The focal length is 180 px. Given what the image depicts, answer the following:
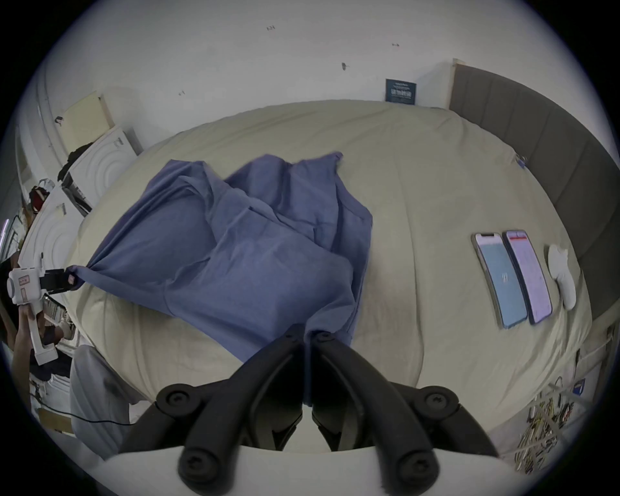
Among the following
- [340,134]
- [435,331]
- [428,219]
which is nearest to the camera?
[435,331]

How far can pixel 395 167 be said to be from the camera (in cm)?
29.7

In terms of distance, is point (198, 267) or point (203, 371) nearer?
point (203, 371)

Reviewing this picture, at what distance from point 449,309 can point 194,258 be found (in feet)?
1.063

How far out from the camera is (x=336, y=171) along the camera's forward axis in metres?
0.301

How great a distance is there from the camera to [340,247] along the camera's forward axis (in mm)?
209

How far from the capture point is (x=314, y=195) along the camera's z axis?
249mm

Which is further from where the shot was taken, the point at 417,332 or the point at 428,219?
the point at 428,219

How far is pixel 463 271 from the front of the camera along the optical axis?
17.9cm

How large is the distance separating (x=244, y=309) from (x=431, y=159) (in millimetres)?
435

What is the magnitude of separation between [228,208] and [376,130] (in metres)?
0.411

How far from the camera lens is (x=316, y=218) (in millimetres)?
228

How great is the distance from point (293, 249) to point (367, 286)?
0.089m

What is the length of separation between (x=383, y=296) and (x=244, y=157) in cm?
40.0

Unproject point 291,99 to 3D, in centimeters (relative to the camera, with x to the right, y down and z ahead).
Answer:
(-10.5, -82.5, 79.6)

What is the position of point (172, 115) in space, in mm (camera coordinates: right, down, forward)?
(-958, -924, 808)

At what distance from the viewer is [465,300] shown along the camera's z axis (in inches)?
6.29

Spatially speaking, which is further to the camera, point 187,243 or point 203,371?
point 187,243

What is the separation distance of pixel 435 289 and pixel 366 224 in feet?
0.384

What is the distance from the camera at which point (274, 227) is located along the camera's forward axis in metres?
0.212

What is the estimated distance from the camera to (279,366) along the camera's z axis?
6.7 centimetres

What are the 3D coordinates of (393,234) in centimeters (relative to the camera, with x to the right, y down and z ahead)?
(10.7, -1.7, 22.0)

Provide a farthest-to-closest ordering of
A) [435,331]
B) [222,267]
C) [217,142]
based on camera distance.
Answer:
[217,142]
[222,267]
[435,331]
